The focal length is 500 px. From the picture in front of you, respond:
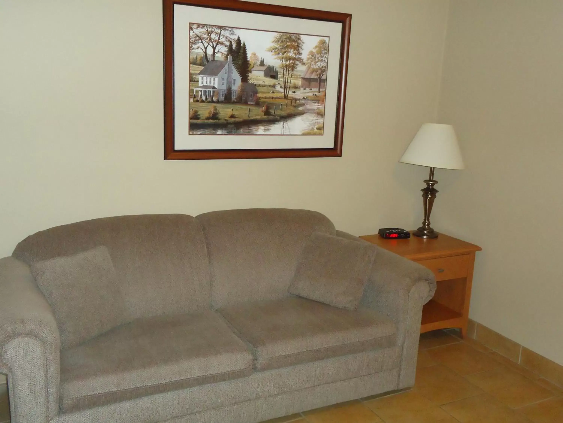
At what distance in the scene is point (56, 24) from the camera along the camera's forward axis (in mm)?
2459

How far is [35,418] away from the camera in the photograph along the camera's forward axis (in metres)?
1.84

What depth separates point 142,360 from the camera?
2033mm

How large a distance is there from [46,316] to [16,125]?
1085mm

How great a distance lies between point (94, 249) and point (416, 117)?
7.76 ft

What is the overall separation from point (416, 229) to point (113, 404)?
256 centimetres

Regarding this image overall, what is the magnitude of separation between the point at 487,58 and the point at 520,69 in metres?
0.27

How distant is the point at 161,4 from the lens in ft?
8.73

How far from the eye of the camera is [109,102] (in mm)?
2646

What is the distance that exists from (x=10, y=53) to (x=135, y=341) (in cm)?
148

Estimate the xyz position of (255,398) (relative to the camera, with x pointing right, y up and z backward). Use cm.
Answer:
(-12, -84, -227)

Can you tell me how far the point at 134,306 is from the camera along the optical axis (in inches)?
96.4

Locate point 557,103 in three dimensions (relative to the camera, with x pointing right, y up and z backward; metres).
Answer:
(1.54, 0.60, -2.80)

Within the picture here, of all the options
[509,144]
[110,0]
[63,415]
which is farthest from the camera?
[509,144]

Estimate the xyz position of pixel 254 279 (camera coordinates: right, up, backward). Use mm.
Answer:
(-146, -368, -2740)

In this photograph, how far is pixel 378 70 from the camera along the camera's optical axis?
337 cm

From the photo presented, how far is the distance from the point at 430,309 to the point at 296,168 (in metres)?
1.33

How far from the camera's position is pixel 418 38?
11.3ft

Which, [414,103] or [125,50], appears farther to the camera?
[414,103]

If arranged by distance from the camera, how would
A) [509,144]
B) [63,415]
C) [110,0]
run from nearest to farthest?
[63,415] → [110,0] → [509,144]

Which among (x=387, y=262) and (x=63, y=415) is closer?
(x=63, y=415)

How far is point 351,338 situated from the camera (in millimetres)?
2412

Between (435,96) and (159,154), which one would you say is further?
(435,96)
